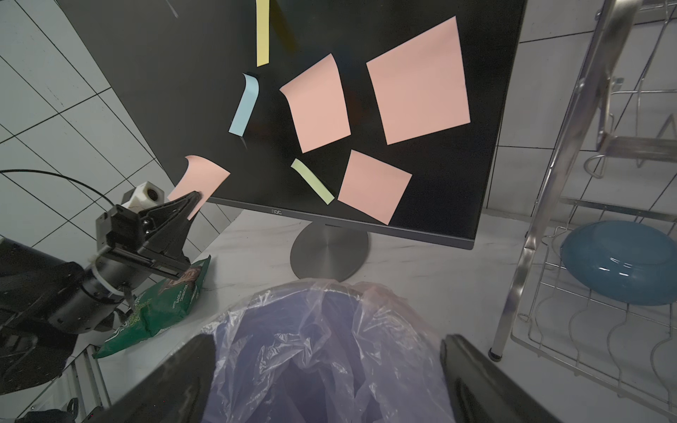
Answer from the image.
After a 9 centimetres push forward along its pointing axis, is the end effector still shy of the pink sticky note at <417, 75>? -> yes
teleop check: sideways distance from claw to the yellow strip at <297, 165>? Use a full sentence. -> The lateral shift required before the jaws line up with the yellow strip at <297, 165> is 5.0 centimetres left.
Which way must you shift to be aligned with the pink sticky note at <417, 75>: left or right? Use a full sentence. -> To center on the pink sticky note at <417, 75>, the arm must translate right.
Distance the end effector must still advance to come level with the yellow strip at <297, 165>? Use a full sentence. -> Looking down the gripper's axis, the fingertips are behind the yellow strip at <297, 165> by 27.4 centimetres.
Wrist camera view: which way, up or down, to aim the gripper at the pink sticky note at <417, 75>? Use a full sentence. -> Per the wrist feed, pointing the jaws at the pink sticky note at <417, 75> needs a move up.
